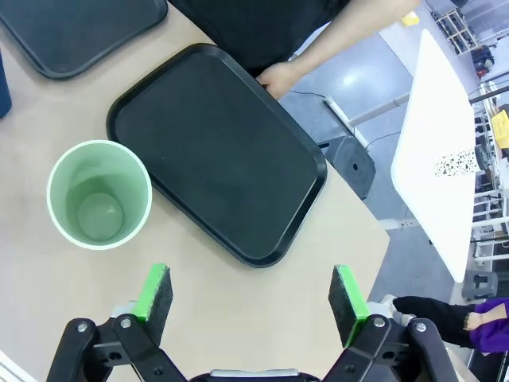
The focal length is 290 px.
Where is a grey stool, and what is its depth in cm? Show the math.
Location: (347, 155)
Edge pixels: (333, 139), (371, 185)
Size in pixels = √((371 - 333)² + (185 - 139)²) = 60 px
True size ≈ 29.7 cm
Depth = focal length × true size / size in pixels = 290 × 29.7 / 60 = 143.6 cm
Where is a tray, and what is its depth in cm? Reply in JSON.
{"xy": [223, 151], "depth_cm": 44.3}
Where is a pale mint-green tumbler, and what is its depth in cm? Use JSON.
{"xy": [99, 187], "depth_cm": 32.3}
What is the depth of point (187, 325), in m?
0.367
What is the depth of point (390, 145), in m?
2.247
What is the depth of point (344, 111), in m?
2.002
